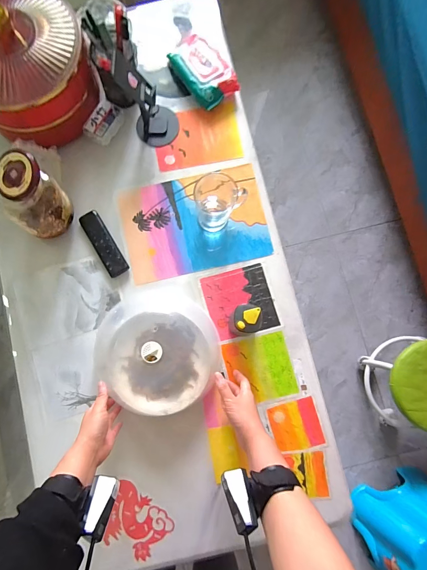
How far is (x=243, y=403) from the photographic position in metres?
0.471

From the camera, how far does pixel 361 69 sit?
3.987ft

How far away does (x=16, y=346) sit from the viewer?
59.1cm

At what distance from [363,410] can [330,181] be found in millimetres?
836

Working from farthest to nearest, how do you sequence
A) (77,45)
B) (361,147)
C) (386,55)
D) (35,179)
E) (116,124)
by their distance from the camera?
(361,147) → (386,55) → (116,124) → (77,45) → (35,179)

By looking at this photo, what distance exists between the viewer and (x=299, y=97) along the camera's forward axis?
1.305m

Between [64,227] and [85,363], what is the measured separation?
0.279m

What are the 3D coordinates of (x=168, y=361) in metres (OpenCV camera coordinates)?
(-0.092, 0.156, 0.586)

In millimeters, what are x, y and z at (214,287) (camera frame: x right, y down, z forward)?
(0, 8, 630)

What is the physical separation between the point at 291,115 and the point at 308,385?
109.0cm

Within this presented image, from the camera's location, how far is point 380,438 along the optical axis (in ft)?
3.371

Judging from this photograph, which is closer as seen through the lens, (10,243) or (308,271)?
(10,243)

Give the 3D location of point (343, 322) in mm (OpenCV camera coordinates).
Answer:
(455, 139, 1093)

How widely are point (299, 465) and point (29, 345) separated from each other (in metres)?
0.595

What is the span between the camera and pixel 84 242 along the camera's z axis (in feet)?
2.066

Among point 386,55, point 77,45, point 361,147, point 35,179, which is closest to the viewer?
point 35,179

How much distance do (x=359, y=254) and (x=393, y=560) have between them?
941mm

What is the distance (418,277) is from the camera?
1117 millimetres

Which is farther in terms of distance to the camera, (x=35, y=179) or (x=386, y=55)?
(x=386, y=55)

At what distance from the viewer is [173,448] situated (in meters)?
0.561

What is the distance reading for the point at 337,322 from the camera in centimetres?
108.6

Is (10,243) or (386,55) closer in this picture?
(10,243)

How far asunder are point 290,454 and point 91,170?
0.717 m
